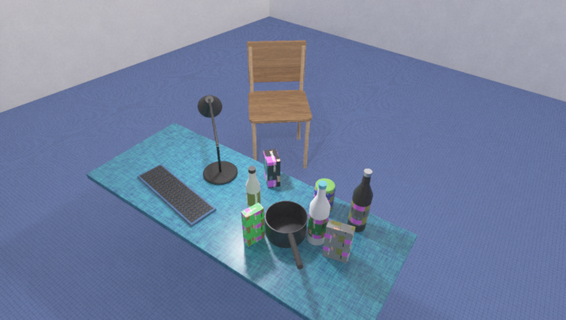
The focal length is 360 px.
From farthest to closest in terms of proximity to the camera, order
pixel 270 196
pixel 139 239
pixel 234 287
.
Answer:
pixel 139 239 → pixel 234 287 → pixel 270 196

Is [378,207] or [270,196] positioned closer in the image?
[270,196]

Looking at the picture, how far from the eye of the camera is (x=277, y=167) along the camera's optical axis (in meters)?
1.600

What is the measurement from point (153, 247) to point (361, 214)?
1.368m

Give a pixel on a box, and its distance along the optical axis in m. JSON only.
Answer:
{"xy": [338, 241], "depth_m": 1.297}

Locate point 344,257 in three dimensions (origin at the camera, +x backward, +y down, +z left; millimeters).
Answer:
(-1342, 367, -229)

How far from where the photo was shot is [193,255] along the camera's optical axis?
2.132 metres

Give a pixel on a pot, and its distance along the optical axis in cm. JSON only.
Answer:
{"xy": [286, 223], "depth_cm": 150.2}

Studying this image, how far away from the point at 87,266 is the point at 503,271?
2408mm

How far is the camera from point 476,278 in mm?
2039

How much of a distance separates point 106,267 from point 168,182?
0.807 m

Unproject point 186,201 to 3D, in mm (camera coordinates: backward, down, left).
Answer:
(-1575, 184, 425)

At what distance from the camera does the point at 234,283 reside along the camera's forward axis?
1.992 metres

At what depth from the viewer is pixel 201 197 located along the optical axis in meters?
1.596

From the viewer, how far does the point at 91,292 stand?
1936 millimetres

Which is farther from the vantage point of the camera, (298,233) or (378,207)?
(378,207)

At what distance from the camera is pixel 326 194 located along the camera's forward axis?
4.858 feet

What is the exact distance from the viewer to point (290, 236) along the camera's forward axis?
4.365ft

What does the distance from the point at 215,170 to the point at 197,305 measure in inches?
29.31

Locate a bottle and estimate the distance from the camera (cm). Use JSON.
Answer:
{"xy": [252, 188], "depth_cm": 145.7}
